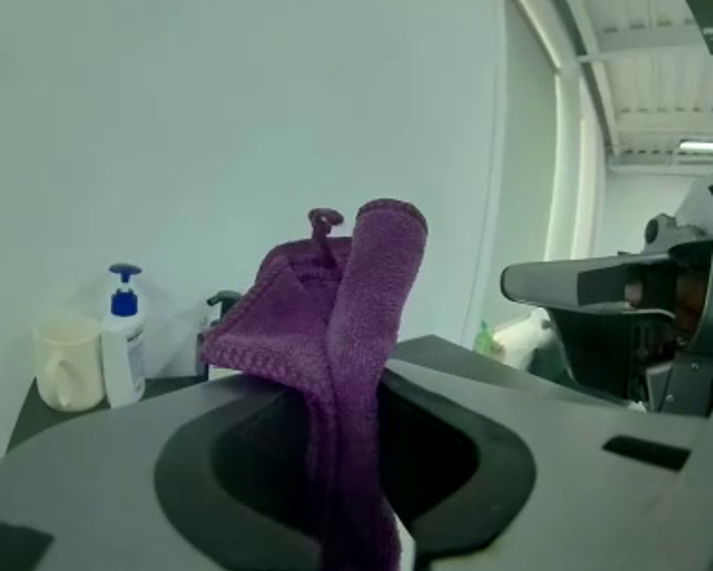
Which one is closer up, the surface at x=587, y=302 or the cloth at x=362, y=312? Answer: the cloth at x=362, y=312
Which one is closer up, the surface at x=90, y=380 or the surface at x=322, y=375? Answer: the surface at x=322, y=375
Which one is closer up, the surface at x=174, y=277 or the surface at x=400, y=386? Answer: the surface at x=400, y=386
Which one is closer up, the surface at x=293, y=342 or the surface at x=499, y=323? Answer: the surface at x=293, y=342
Distance of the surface at x=587, y=302 relative to the cloth at x=362, y=312 (mm)? Roughly is fine. Say it as you would aloud. Answer: one hundred thirty-seven millimetres
